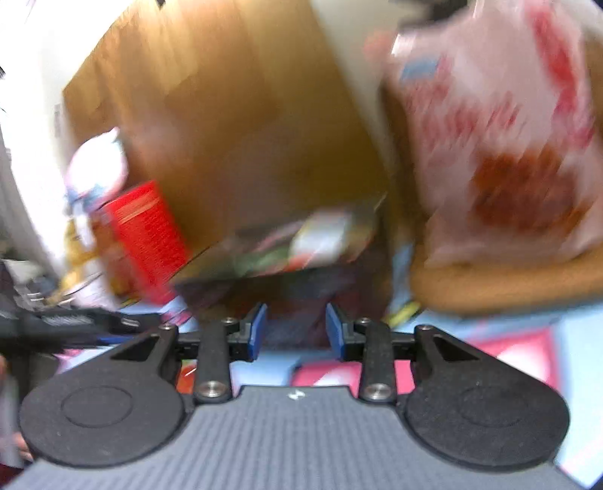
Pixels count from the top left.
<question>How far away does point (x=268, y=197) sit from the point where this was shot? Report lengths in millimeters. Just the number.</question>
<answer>407</answer>
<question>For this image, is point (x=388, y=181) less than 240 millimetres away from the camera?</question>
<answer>nope</answer>
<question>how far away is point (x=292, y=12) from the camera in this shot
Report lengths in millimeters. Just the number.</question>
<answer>239</answer>
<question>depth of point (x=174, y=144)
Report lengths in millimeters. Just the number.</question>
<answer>413</answer>
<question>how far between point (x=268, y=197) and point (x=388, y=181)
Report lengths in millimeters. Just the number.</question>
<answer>174</answer>
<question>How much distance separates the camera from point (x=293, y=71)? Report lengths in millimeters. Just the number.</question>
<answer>283</answer>
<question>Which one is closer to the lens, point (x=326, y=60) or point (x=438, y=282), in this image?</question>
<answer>point (x=438, y=282)</answer>
